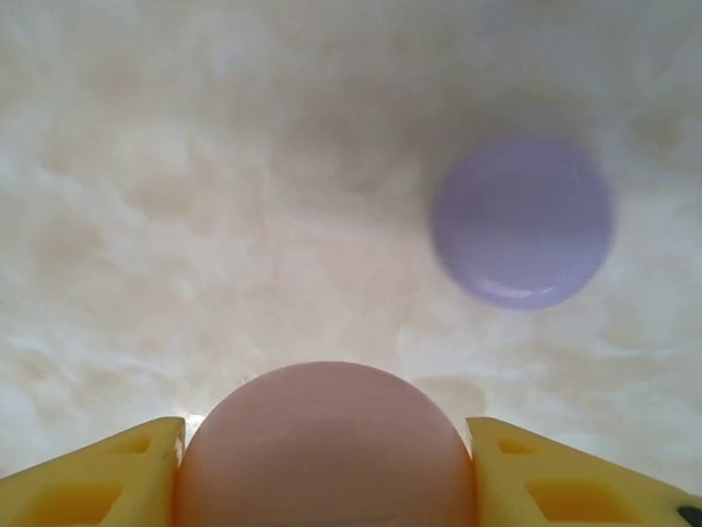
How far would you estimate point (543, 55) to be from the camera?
15.6 cm

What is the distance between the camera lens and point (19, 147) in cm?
18.5

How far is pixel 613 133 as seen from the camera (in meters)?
0.157

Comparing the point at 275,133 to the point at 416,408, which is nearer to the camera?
the point at 416,408

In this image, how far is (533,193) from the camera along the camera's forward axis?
145 millimetres

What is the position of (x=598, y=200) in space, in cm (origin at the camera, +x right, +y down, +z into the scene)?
(6.5, -1.7, 14.4)

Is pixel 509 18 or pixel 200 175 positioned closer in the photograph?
pixel 509 18

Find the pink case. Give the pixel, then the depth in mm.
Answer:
(325, 431), 79 mm

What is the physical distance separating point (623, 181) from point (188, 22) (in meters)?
0.143

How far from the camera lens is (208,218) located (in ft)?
0.589

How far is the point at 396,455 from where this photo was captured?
0.080 meters

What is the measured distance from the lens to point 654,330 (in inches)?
6.51

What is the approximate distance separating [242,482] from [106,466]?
0.063 ft

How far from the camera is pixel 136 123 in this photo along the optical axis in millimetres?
177

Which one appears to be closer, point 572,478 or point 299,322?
point 572,478

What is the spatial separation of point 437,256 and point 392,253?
0.014 meters

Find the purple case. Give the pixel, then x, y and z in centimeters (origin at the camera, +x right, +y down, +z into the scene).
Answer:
[522,222], at (4.6, -1.1, 14.7)

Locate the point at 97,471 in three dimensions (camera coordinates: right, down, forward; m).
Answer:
(-0.034, 0.028, 0.072)
